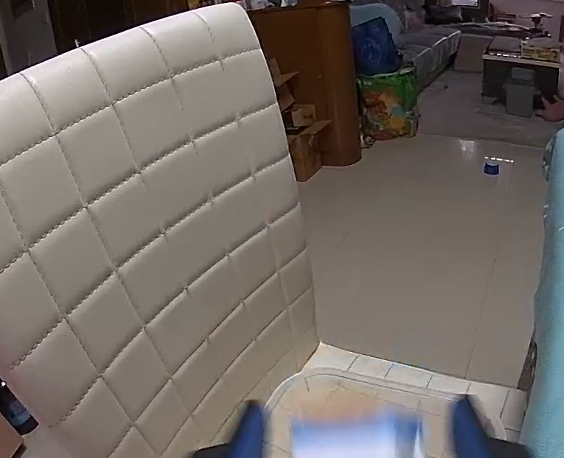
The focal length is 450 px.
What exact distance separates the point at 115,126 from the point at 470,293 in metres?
1.30

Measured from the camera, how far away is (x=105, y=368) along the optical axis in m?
0.36

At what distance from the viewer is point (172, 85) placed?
0.40m

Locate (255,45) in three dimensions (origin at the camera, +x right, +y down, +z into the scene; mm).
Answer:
(-35, -201, 469)

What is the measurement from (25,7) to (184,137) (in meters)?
3.64

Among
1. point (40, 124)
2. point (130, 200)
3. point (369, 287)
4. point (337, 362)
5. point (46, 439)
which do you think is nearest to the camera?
point (40, 124)

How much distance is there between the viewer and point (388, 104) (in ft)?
8.20

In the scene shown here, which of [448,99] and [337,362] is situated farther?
[448,99]

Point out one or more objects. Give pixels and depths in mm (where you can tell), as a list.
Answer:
- cream quilted chair [101, 234]: 358 mm
- clear plastic container [355, 385]

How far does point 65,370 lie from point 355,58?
256.5cm

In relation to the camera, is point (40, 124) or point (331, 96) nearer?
point (40, 124)

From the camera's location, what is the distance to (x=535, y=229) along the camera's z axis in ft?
5.31

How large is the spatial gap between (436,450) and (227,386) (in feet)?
0.82

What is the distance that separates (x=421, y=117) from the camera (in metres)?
2.91

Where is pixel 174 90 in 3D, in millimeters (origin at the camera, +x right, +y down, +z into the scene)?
(-104, -131, 407)

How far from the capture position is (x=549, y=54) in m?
2.68

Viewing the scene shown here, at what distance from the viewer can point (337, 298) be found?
147.2 cm

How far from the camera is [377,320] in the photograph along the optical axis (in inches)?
53.23
